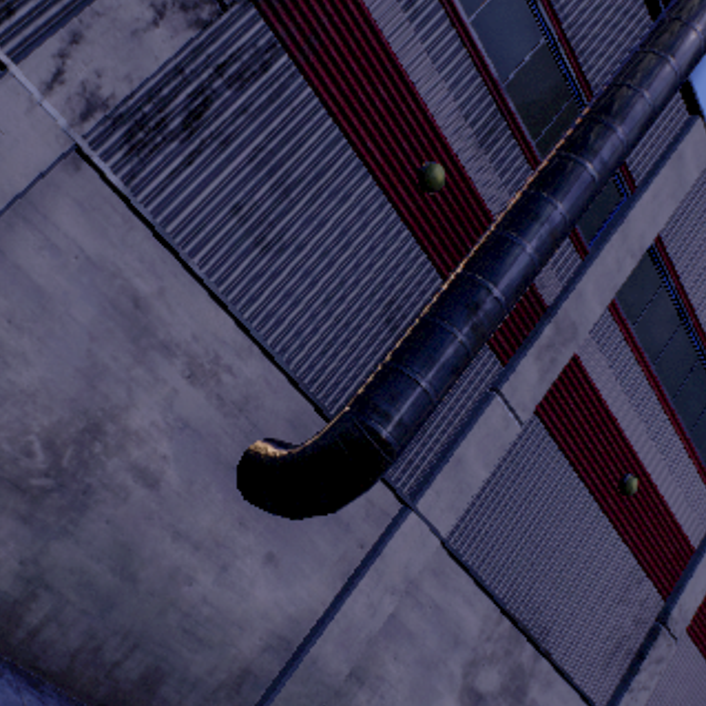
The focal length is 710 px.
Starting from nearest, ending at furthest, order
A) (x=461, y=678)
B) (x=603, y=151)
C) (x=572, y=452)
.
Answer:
(x=603, y=151)
(x=461, y=678)
(x=572, y=452)

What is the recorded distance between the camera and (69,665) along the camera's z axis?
28.2ft

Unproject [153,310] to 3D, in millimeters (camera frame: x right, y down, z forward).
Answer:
(-2481, -498, 8844)

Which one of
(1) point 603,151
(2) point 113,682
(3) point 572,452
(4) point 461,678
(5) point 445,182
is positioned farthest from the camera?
(3) point 572,452

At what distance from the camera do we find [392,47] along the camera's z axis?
414 inches

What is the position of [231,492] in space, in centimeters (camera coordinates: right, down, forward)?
(-168, 194, 964)

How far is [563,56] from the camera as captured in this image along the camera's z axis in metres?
12.5

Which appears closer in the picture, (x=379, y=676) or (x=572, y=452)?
(x=379, y=676)

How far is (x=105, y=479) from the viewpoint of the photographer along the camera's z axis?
8.66 metres

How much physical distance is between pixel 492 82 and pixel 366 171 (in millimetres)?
2926

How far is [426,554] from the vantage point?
1149 cm

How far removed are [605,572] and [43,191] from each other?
501 inches

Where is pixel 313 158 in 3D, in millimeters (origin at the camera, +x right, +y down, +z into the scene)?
(-550, -2655, 9938)

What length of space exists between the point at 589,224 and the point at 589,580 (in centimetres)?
717

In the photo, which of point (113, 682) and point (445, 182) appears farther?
point (445, 182)

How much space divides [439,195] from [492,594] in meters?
6.93

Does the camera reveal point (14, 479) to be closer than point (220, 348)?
Yes

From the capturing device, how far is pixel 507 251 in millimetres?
9712

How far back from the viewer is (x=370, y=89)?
10375 mm

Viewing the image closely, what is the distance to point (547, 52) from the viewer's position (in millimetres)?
12482

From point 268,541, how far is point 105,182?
526 centimetres

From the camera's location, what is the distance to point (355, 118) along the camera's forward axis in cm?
1026

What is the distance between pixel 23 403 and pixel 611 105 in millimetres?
9138
